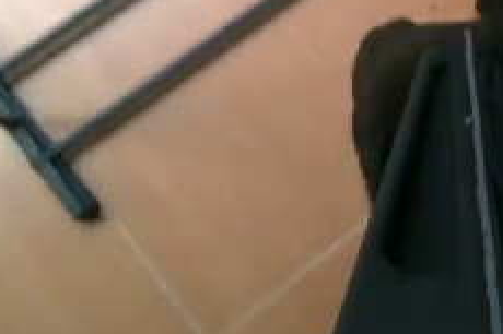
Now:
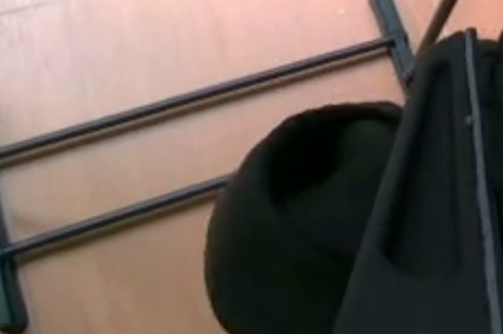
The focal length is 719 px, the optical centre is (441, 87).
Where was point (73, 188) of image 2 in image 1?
[90, 78]
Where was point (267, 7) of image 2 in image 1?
out of view
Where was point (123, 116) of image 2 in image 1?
out of view
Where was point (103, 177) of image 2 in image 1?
[115, 59]
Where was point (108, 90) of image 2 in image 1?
out of view
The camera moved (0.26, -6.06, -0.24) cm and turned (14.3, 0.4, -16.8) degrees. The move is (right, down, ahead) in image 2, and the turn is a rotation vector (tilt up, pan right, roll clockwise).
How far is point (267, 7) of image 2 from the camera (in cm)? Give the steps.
In image 1: out of view, so can't triangulate
Depth ≈ 136.4 cm
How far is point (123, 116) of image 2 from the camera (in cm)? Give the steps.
In image 1: out of view, so can't triangulate
Depth ≈ 122.4 cm
